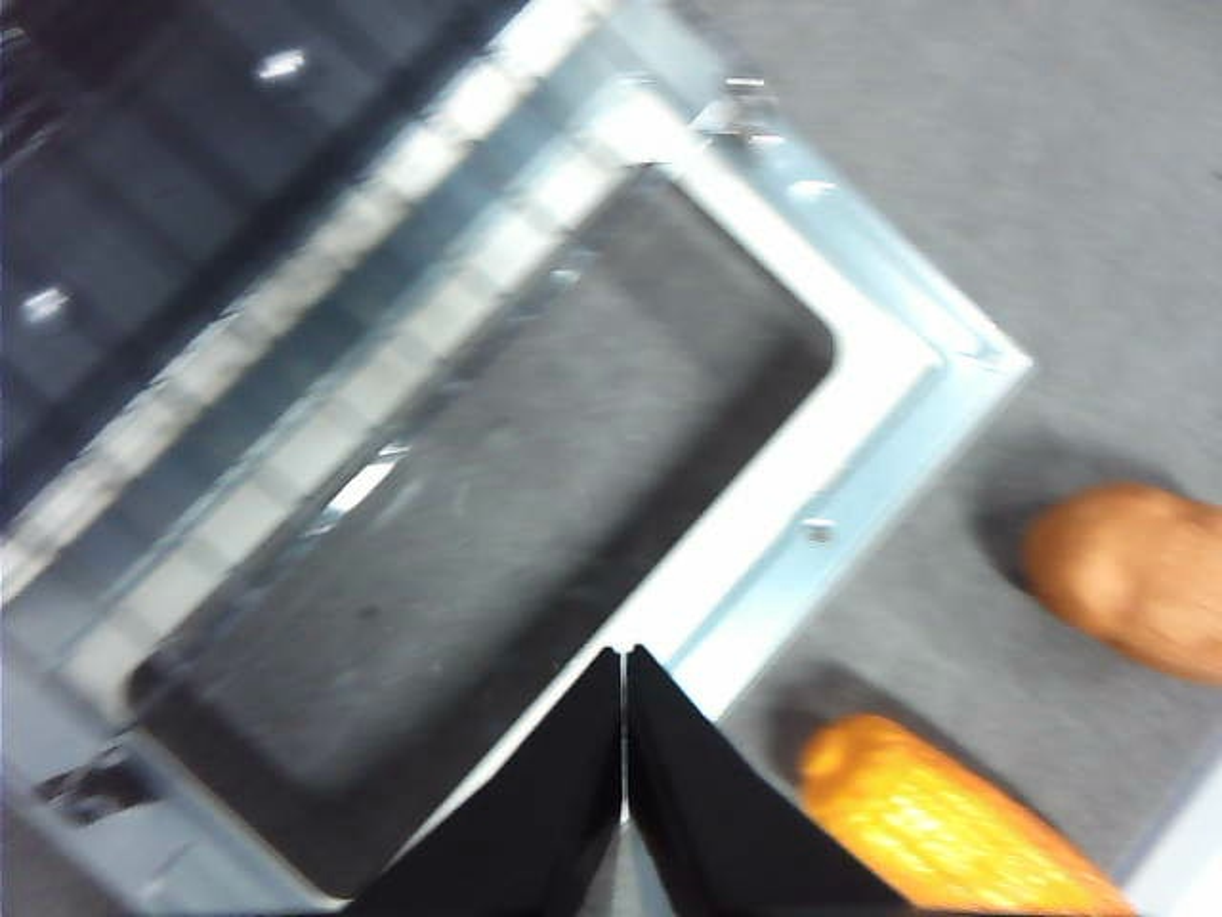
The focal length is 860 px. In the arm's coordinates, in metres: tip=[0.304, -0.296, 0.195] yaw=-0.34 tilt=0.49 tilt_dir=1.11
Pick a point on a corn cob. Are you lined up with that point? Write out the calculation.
Corn cob: pixel (948, 824)
Spot straight below the gripper: (598, 612)
Offset right in the picture ≈ 0.105 m
Offset up in the picture ≈ -0.063 m
Picture right, in the arm's axes = (cos(yaw), sin(yaw)) = (cos(-0.34), sin(-0.34)) = (0.943, -0.333)
Picture up, in the arm's axes = (-sin(yaw), cos(yaw)) = (0.333, 0.943)
Move = offset right · picture right + offset up · picture up = 0.105 · (0.943, -0.333) + (-0.063) · (0.333, 0.943) = (0.078, -0.094) m
Target = tip + move = (0.304, -0.296) + (0.078, -0.094) = (0.382, -0.390) m
Length of the move = √(0.078² + (-0.094)²) = 0.122 m
Lined up (within 0.02 m)? 0.122 ≥ 0.02, so no
